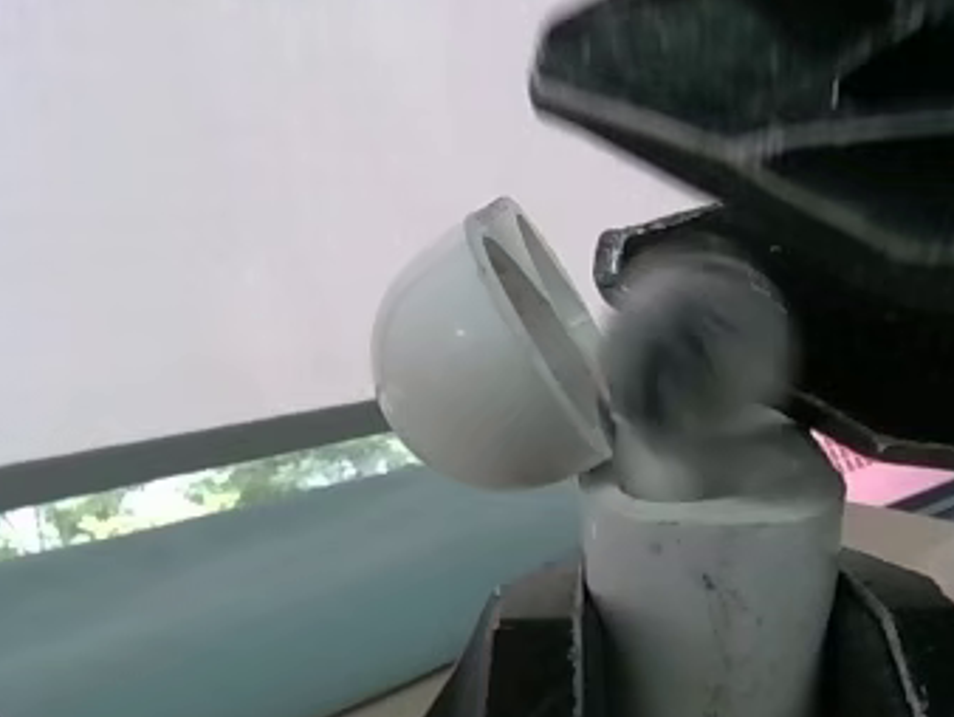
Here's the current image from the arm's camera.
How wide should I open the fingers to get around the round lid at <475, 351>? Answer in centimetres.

roughly 1.7 cm

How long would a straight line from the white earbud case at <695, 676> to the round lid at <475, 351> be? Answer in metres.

About 0.028 m apart.

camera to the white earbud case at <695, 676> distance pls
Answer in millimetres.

Its depth is about 80 mm.

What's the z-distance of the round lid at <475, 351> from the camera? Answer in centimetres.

Around 7.4 cm.

